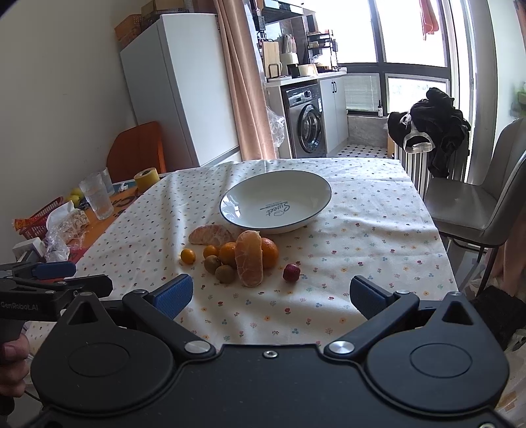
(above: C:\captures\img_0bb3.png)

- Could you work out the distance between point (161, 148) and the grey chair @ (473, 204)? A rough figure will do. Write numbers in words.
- one hundred fifty-six centimetres
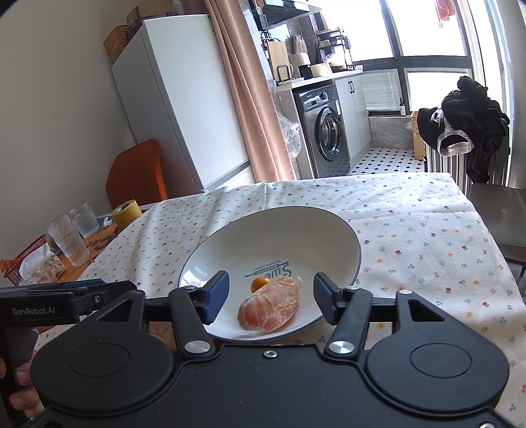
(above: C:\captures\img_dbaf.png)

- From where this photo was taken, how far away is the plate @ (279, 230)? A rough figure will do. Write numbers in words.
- thirty-three centimetres
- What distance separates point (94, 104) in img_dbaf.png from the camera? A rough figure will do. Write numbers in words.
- one hundred three centimetres
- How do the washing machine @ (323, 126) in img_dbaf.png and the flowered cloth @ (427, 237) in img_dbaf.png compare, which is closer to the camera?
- the flowered cloth
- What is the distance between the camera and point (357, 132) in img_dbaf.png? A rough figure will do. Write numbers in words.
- two hundred twenty-three centimetres
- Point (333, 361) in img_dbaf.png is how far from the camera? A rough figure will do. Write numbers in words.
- five centimetres
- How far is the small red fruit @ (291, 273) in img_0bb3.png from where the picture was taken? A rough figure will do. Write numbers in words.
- thirty-one centimetres
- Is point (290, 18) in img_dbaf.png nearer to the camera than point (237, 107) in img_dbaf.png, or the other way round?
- point (237, 107) in img_dbaf.png
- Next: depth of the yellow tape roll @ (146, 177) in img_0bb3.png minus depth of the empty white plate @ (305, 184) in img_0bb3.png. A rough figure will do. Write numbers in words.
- twenty centimetres
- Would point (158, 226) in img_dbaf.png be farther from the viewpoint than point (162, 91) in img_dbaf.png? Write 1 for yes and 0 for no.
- 0
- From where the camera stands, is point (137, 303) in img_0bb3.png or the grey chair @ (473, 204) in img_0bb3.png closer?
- point (137, 303) in img_0bb3.png
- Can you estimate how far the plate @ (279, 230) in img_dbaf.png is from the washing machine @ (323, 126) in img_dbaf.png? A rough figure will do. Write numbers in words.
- one hundred sixty-three centimetres
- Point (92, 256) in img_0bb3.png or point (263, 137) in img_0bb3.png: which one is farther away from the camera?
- point (263, 137) in img_0bb3.png
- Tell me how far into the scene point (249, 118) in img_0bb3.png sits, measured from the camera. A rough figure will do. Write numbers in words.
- one hundred thirty-seven centimetres
